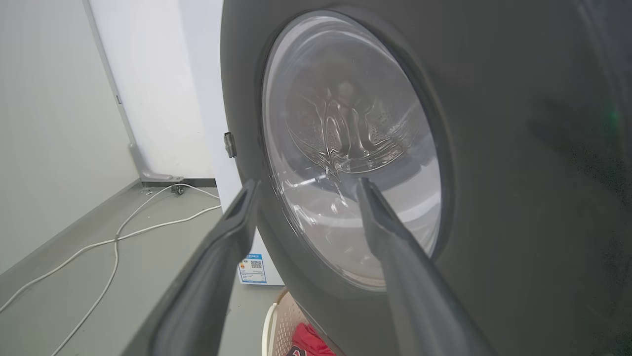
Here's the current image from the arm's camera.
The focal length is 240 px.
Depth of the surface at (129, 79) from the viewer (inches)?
40.7in.
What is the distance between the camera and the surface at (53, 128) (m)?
0.811m.
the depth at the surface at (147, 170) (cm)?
122.0cm.
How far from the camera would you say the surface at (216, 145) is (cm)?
48.6cm.
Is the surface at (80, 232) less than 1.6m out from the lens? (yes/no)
Yes.
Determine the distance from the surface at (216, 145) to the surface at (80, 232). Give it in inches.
35.4in.
